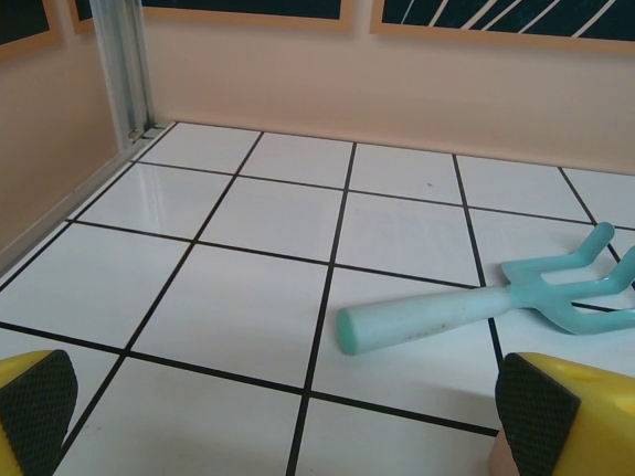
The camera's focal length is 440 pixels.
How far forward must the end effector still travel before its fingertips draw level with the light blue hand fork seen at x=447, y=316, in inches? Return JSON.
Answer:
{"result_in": 4.8}
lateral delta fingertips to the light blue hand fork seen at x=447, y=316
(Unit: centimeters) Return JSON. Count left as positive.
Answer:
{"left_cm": -9.1}
